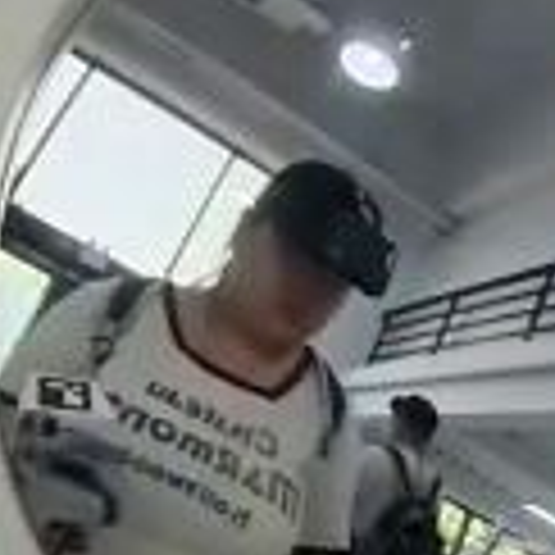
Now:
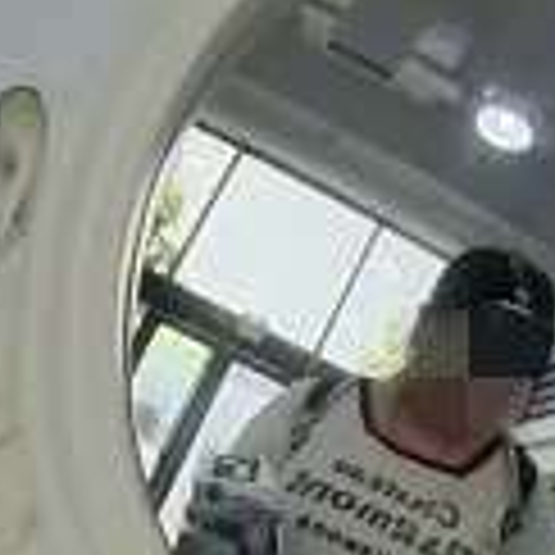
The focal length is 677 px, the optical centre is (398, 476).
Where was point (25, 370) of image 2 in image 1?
out of view
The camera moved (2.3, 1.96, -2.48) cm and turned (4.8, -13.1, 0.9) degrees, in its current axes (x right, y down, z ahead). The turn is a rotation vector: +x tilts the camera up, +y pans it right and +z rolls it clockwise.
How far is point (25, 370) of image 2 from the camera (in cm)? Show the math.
In image 1: out of view, so can't triangulate
Depth: about 28.6 cm
